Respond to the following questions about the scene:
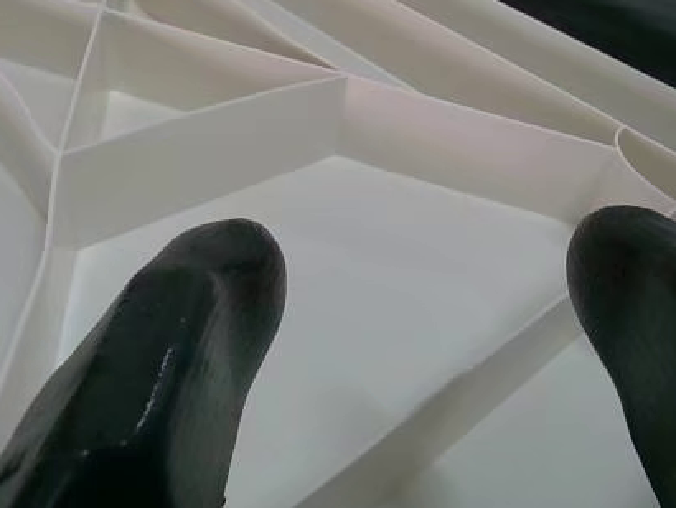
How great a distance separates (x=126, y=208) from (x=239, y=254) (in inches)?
4.09

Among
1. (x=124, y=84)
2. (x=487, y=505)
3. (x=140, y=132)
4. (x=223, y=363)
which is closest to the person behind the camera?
(x=223, y=363)

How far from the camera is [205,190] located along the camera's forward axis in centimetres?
19.8

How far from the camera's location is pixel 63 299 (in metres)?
0.157

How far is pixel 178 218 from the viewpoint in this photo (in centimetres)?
19.1

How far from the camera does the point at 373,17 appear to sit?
0.279 metres

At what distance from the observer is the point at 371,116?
220 millimetres

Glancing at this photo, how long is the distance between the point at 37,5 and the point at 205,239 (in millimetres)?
186

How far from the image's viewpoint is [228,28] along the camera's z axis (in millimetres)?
264

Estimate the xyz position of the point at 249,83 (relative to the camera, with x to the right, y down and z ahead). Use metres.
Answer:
(-0.030, -0.058, 0.226)

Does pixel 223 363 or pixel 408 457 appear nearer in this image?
pixel 223 363

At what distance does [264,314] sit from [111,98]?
0.544 ft

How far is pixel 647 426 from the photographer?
8.1 cm

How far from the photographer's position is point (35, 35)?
23.5 centimetres

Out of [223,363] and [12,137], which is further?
[12,137]

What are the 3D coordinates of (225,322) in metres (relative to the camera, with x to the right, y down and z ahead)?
(-0.013, 0.008, 0.079)

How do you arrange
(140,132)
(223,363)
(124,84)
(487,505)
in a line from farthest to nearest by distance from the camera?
(124,84) > (140,132) > (487,505) > (223,363)

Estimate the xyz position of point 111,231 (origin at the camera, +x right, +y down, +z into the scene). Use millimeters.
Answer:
(-60, -6, 181)

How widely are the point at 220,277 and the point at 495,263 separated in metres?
0.128

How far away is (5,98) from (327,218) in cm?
9.8

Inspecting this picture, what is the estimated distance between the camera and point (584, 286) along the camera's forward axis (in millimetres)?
98

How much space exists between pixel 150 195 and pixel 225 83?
61 millimetres

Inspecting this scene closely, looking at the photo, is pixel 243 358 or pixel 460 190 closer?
pixel 243 358
